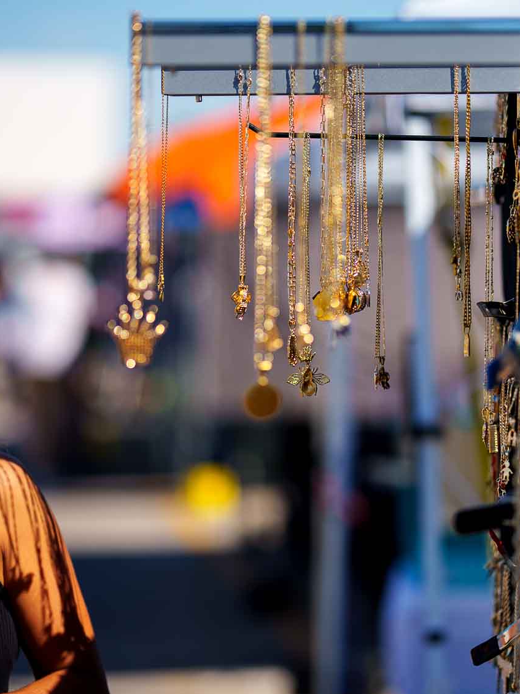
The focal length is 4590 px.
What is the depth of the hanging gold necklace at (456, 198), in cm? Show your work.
Edge pixels: (456, 66), (456, 300)
Physical size ≈ 26.2 cm
Size in pixels = 300 − 66 = 234 px
Distance from the camera = focal length × physical size / size in pixels = 4590 × 26.2 / 234 = 513.9 cm
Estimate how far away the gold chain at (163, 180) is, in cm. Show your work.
Edge pixels: (164, 87), (161, 301)
Physical size ≈ 23.3 cm
Size in pixels = √((164 − 161)² + (301 − 87)²) = 214 px
Distance from the camera = focal length × physical size / size in pixels = 4590 × 23.3 / 214 = 499.8 cm
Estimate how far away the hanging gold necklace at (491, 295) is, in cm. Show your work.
Edge pixels: (493, 142), (487, 450)
Physical size ≈ 34.3 cm
Size in pixels = √((493 − 487)² + (450 − 142)²) = 308 px
Distance from the camera = focal length × physical size / size in pixels = 4590 × 34.3 / 308 = 511.2 cm
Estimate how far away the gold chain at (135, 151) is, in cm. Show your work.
Edge pixels: (140, 17), (133, 291)
Physical size ≈ 29.6 cm
Size in pixels = √((140 − 133)² + (291 − 17)²) = 274 px
Distance from the camera = focal length × physical size / size in pixels = 4590 × 29.6 / 274 = 495.9 cm
